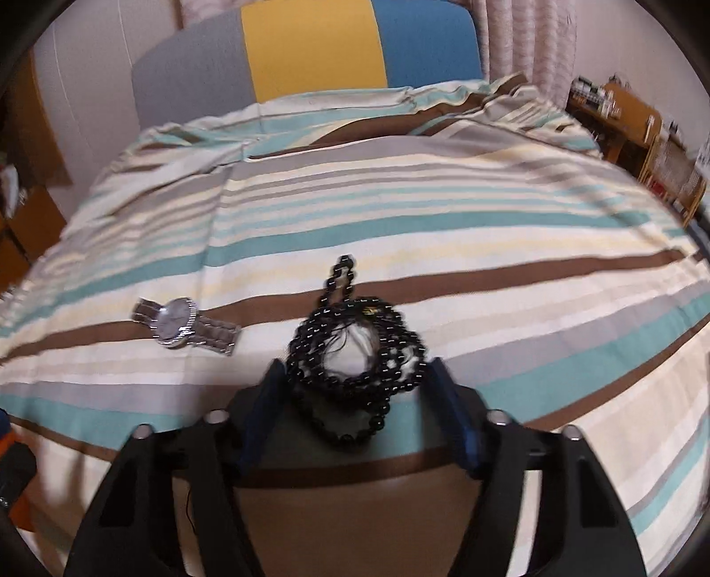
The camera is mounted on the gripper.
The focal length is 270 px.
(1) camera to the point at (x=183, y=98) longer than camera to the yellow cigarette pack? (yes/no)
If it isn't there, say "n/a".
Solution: n/a
